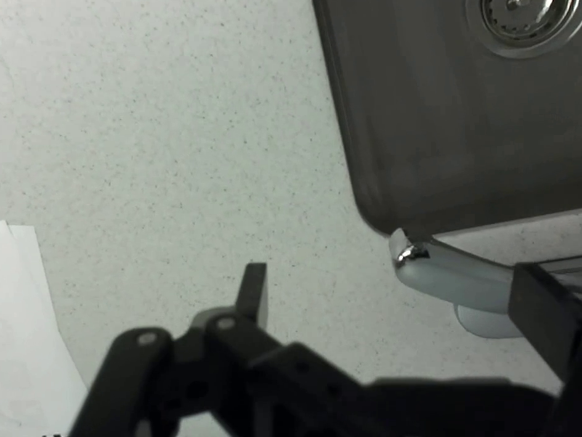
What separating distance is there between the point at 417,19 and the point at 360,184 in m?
0.128

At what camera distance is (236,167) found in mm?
354

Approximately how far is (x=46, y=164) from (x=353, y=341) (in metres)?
0.297

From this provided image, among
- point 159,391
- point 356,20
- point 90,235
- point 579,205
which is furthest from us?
point 90,235

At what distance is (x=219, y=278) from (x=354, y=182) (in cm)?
14.2

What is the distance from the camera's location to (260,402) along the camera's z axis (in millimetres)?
95

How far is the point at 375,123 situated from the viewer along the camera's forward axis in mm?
355

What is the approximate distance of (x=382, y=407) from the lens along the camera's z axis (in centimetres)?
7.8

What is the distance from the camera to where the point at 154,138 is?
0.356 metres

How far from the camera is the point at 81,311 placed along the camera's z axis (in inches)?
16.47

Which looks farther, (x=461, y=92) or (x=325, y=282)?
(x=325, y=282)

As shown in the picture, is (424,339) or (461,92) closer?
(461,92)

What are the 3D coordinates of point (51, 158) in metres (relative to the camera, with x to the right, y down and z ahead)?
(-0.195, -0.049, 0.372)

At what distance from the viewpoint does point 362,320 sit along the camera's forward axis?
384 mm

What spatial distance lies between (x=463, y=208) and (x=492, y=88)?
95 mm

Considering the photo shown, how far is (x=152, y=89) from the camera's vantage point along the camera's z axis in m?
0.343

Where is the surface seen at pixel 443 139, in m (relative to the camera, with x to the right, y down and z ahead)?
(0.121, -0.062, 0.356)

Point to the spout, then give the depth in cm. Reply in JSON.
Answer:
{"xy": [457, 277], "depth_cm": 21.9}
